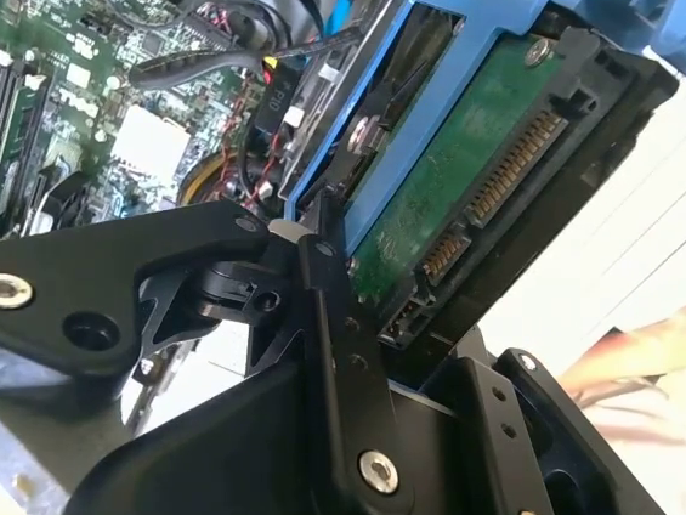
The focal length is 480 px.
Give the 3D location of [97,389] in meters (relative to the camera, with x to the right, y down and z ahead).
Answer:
(-0.033, 0.018, 0.064)

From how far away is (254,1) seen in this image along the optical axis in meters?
0.304

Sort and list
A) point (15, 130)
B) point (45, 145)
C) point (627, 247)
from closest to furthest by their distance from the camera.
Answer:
1. point (15, 130)
2. point (45, 145)
3. point (627, 247)

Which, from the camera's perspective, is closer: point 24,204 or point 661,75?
point 661,75

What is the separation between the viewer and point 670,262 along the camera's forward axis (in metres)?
0.422

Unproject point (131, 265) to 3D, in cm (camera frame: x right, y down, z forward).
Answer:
(-3.5, 0.1, 8.1)

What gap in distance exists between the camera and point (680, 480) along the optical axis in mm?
635

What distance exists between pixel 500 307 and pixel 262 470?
40.6cm

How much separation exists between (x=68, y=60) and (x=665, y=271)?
1.670 ft

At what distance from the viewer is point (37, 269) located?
0.071m

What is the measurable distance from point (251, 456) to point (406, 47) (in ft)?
0.469

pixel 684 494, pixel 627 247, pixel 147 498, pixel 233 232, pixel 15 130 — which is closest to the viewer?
pixel 147 498

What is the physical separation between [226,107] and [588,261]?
32.6cm

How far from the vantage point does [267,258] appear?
0.357 ft

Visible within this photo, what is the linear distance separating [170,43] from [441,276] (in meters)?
0.292

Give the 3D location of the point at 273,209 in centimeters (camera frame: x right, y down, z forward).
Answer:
(-4.4, -3.1, 31.0)

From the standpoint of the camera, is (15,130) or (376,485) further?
(15,130)

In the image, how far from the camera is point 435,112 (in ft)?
0.399

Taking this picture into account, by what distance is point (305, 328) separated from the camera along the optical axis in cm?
9.1

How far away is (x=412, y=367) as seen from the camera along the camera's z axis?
11.5cm

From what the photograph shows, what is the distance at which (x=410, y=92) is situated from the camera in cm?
14.5

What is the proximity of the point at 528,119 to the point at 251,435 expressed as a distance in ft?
0.242

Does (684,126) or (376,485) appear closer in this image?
(376,485)
